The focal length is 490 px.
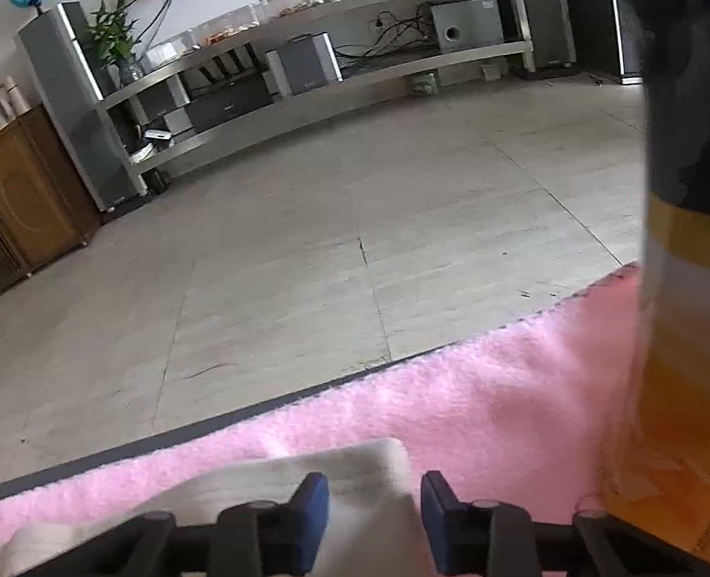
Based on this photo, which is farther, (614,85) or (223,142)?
(223,142)

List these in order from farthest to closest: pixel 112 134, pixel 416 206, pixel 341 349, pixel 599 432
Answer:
1. pixel 112 134
2. pixel 416 206
3. pixel 341 349
4. pixel 599 432

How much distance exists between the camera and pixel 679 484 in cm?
9.1

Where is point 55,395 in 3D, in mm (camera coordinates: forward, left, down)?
(1011, 742, 233)

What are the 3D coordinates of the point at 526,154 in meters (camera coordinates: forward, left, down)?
(1.270, -0.471, -0.389)

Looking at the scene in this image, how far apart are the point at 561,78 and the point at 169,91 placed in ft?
5.309

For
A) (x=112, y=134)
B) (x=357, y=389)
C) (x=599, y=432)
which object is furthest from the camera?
(x=112, y=134)

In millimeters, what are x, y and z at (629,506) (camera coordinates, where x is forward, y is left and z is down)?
(114, -80, 61)

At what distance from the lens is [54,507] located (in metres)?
0.196

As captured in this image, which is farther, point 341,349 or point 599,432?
point 341,349

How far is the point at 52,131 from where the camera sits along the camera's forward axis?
1.695m

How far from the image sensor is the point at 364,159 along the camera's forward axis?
5.034ft

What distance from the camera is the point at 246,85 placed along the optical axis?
1814 mm

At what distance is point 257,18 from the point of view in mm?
1684

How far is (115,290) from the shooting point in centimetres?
136.1

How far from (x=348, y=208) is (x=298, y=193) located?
267 mm

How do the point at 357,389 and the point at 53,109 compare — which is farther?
the point at 53,109

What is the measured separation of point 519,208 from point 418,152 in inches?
20.32

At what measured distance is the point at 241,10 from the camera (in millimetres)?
1676

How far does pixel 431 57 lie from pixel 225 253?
44.73 inches

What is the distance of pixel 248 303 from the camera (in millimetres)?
1046

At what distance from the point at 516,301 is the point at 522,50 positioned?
1.380 meters

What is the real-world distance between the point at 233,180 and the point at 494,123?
0.960 m
